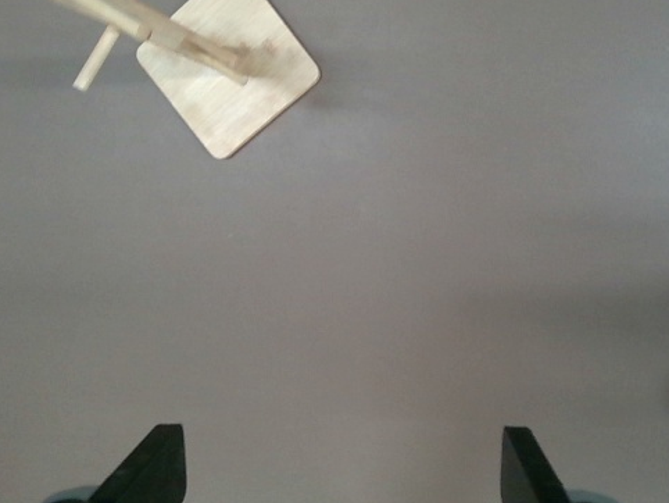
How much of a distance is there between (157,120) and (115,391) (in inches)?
14.02

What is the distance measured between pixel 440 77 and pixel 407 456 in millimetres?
461

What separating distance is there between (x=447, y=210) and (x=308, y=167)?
17.0cm

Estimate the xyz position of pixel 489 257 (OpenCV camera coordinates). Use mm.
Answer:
(181, 7, 616)

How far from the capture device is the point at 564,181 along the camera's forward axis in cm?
58.8

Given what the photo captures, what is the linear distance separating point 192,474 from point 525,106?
62.6 centimetres

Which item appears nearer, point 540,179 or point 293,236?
point 540,179

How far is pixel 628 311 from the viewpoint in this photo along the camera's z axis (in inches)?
23.46

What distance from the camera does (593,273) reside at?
0.597 metres

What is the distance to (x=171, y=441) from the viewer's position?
0.145 meters

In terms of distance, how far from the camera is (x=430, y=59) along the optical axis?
0.594 m

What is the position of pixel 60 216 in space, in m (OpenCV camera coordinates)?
(-0.345, -0.045, 0.705)

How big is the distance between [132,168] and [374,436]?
17.61 inches

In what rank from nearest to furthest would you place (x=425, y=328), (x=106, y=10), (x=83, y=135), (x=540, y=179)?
1. (x=106, y=10)
2. (x=540, y=179)
3. (x=425, y=328)
4. (x=83, y=135)

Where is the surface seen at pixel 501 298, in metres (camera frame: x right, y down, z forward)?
(0.197, 0.055, 0.620)

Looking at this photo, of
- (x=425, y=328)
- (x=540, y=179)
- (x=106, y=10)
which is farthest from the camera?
(x=425, y=328)

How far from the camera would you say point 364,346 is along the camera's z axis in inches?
25.94

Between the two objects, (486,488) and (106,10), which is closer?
(106,10)

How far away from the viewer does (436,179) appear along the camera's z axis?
24.14 inches

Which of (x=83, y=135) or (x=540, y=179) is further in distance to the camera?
(x=83, y=135)

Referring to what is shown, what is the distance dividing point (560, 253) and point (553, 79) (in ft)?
0.637

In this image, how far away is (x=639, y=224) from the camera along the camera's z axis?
58.0 cm

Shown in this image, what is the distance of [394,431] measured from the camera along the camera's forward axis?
669 millimetres
